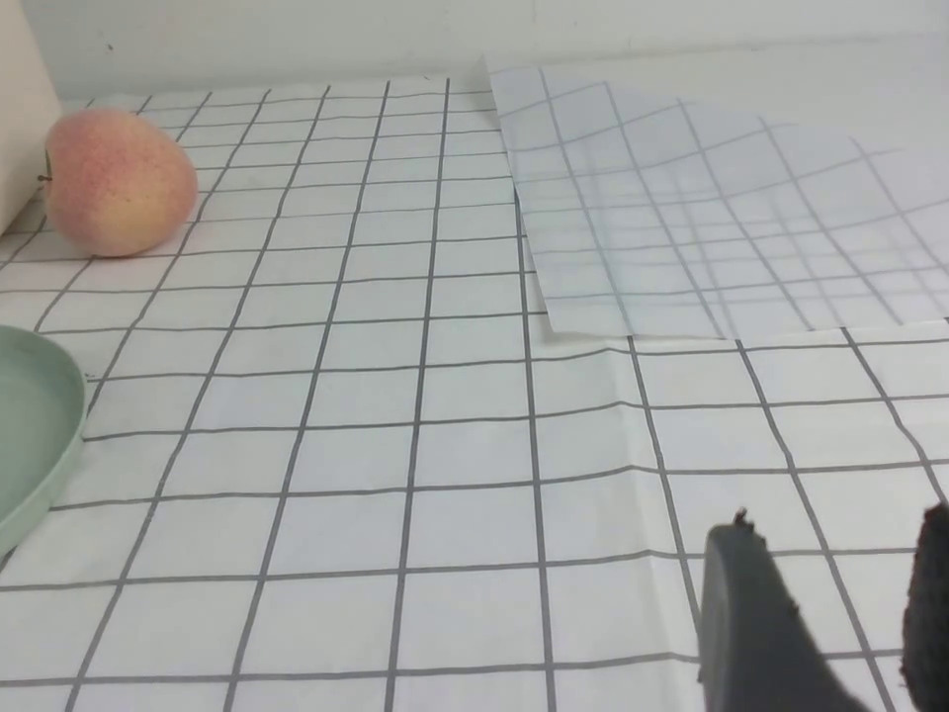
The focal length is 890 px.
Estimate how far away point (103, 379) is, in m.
0.410
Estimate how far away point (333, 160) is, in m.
0.611
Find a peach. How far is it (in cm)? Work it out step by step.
Location: (122, 181)
Endpoints: (119, 110), (119, 255)
Size in the image = 255 − 110 = 145 px
Real size ≈ 7.8 cm
Depth = focal length × real size / size in the image = 890 × 7.8 / 145 = 47.9 cm
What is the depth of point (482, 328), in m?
0.423
